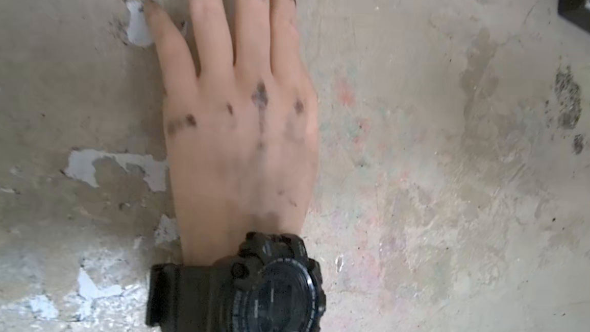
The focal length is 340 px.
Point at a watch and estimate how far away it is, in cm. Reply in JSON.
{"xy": [263, 308], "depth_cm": 13.5}
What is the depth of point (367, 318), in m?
0.238
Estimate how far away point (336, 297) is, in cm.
22.7
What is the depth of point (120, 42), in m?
0.171
